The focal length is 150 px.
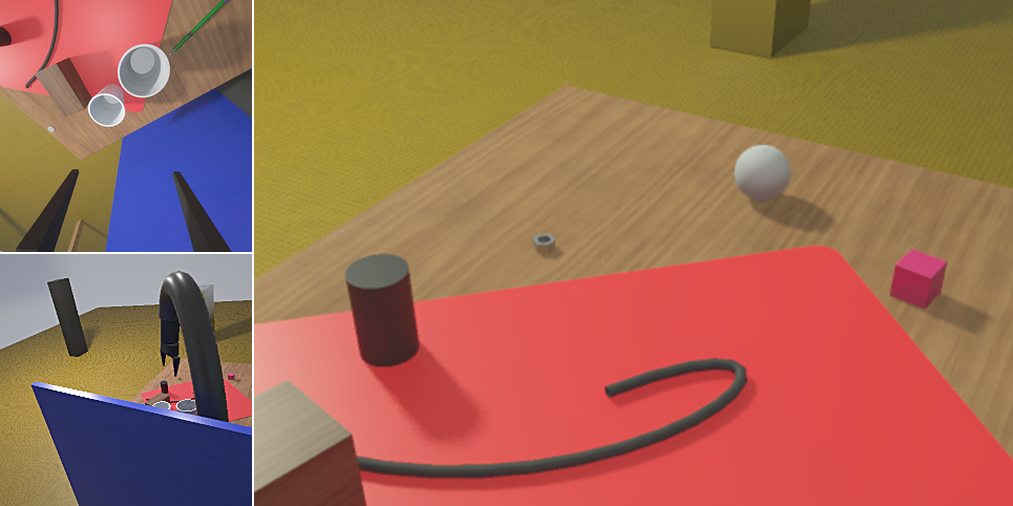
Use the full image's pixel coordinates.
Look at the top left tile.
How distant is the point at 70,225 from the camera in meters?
2.278

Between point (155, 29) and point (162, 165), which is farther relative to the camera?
point (162, 165)

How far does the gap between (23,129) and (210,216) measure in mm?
1455

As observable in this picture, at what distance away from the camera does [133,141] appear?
73.0 cm

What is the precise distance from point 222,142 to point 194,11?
1.129 feet

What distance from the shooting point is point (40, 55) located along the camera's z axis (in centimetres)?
31.1

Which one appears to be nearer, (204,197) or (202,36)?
(202,36)

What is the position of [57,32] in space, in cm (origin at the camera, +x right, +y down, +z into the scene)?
(-13.0, -17.8, 28.5)

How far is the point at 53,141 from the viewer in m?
1.343

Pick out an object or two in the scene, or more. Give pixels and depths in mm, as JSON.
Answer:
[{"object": "pen", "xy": [199, 25], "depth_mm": 258}, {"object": "coin", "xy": [51, 128], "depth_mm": 416}, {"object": "cup", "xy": [108, 106], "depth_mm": 342}, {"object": "block", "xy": [64, 87], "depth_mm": 283}]

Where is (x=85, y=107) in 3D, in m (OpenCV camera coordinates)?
(-0.085, -0.039, 0.312)

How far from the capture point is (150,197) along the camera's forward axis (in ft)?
1.477

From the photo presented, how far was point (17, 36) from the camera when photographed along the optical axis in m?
0.294

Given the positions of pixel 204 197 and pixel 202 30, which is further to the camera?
pixel 204 197

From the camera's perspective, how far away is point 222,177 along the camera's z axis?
14.40 inches

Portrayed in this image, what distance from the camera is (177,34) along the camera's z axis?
27.4 cm

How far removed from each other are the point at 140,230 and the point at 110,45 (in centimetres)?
45.0

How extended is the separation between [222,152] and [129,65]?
0.343m
